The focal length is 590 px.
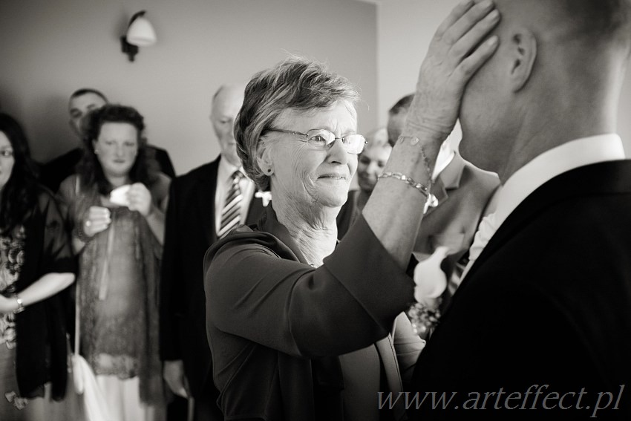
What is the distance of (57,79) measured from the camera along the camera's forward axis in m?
4.12

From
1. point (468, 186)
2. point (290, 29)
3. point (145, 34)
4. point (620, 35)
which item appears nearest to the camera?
point (620, 35)

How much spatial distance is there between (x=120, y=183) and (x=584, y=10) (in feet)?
9.95

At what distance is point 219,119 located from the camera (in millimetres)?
3229

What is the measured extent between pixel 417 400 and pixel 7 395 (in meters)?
2.92

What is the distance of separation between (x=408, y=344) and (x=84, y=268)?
2414mm

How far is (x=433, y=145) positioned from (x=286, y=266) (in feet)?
1.10

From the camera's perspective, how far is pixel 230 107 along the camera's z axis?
10.5 feet

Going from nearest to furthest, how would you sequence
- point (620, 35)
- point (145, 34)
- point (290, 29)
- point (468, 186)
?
point (620, 35), point (468, 186), point (145, 34), point (290, 29)

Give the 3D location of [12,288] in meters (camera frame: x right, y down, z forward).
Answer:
(-1.56, 0.40, 3.02)

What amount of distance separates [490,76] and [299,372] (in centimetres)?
60

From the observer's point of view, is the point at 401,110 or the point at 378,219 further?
the point at 401,110

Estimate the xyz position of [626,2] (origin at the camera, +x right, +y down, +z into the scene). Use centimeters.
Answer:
(37, -25, 71)

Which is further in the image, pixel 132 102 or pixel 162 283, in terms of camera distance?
pixel 132 102

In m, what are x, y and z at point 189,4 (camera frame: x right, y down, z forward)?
(-1.01, -1.66, 4.71)

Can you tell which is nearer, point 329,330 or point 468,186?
point 329,330

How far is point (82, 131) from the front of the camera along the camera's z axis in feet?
11.1

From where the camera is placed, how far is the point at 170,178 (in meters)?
3.89

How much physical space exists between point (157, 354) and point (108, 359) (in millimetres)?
267

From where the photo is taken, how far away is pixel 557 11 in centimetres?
70

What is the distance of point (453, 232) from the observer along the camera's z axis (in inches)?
99.6

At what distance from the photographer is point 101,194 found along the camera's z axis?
131 inches

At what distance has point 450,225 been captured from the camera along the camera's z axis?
255 cm
